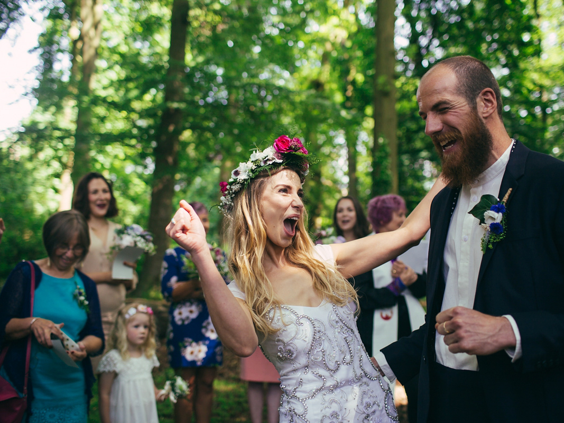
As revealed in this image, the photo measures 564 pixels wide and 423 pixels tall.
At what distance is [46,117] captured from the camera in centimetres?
1072

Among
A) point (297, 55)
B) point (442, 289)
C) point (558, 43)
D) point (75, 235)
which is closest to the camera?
point (442, 289)

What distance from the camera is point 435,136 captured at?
83.3 inches

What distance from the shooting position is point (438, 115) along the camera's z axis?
2.06 metres

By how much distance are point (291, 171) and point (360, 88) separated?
14.6 meters

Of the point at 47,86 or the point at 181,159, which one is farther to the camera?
the point at 181,159

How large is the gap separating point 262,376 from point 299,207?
3.19m

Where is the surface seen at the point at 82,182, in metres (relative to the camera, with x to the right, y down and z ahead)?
(-2.33, -0.34, 5.19)

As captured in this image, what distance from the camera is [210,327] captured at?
5.07 metres

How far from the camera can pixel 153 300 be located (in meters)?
9.99

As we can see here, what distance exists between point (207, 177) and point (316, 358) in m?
24.5

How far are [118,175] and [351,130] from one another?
8.90m

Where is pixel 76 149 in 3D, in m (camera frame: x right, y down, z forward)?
(-4.01, -1.21, 8.68)

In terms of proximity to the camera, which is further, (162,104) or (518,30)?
(518,30)

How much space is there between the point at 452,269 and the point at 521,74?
13.8 m

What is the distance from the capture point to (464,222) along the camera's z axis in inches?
83.1

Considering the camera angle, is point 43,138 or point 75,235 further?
point 43,138

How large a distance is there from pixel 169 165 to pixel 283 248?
7565 mm

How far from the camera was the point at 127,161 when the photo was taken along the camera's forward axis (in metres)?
12.3

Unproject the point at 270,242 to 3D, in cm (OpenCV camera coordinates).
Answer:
(-7, 18, 261)

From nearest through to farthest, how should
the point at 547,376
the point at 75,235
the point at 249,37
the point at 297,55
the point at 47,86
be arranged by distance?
the point at 547,376 → the point at 75,235 → the point at 47,86 → the point at 249,37 → the point at 297,55

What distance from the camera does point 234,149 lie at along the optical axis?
10.4m

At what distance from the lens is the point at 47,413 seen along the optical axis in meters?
3.62
